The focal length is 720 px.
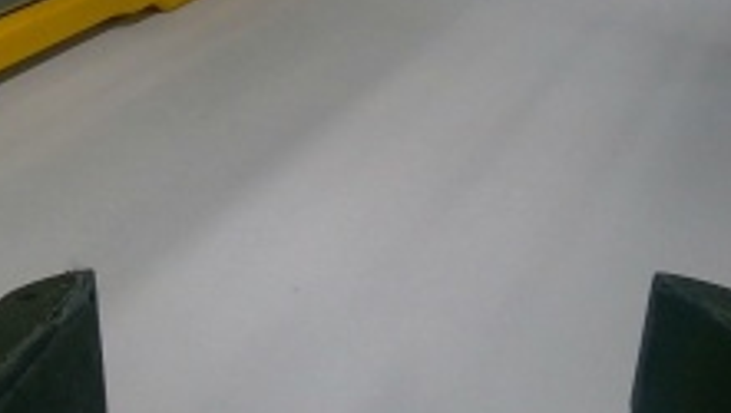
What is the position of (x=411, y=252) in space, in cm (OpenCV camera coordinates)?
(1.7, 1.8, 27.1)

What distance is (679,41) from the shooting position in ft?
1.450

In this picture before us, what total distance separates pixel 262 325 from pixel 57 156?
4.45 inches

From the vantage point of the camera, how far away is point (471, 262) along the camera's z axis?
0.273 m

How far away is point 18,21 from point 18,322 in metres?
0.259

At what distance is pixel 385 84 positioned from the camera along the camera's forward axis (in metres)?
0.355

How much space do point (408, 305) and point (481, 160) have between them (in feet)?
0.318

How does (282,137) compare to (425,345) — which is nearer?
(425,345)

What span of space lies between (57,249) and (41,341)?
0.177 metres

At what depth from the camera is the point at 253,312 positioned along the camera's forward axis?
0.235 m

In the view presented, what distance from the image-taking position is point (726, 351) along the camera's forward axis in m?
0.069

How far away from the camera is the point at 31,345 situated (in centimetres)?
7.5

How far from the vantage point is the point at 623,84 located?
1.292ft

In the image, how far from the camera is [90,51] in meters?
0.332

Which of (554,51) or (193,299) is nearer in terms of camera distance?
(193,299)

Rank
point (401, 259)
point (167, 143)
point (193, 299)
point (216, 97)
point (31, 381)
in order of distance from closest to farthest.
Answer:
point (31, 381) < point (193, 299) < point (401, 259) < point (167, 143) < point (216, 97)

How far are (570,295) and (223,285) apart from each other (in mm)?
127

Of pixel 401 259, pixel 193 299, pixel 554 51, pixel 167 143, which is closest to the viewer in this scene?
pixel 193 299

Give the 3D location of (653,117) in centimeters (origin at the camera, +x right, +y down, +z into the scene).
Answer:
(14.2, -4.3, 37.4)

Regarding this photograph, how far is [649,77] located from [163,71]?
10.06 inches

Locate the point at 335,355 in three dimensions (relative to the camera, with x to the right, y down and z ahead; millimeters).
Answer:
(-10, 48, 228)

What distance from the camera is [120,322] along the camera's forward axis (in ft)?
0.729
